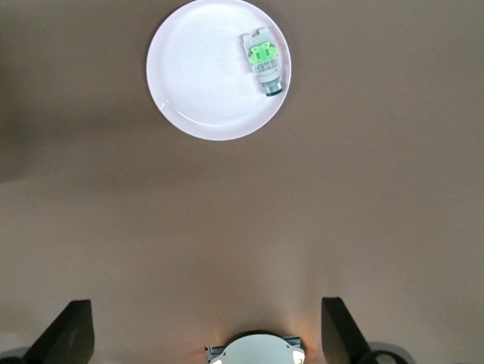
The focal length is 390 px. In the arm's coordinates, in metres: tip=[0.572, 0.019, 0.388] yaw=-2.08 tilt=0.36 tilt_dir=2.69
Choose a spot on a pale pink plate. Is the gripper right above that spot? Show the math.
Pale pink plate: pixel (202, 82)
Where the gripper would land: (214, 74)
Offset right in the image ~ -0.016 m
Offset up in the image ~ -0.011 m
Image right, in the arm's axes = (cos(yaw), sin(yaw)) = (cos(-2.08), sin(-2.08)) = (-0.487, -0.873)
Image up, in the arm's axes = (-sin(yaw), cos(yaw)) = (0.873, -0.487)
Move = offset right * image right + offset up * image up = -0.016 * (-0.487, -0.873) + (-0.011) * (0.873, -0.487) = (-0.002, 0.019) m
New position = tip + move = (0.572, 0.019) + (-0.002, 0.019) = (0.570, 0.038) m
Distance to move = sqrt((-0.002)**2 + 0.019**2) = 0.019 m
Lined up (within 0.02 m)? 0.019 < 0.02, so yes
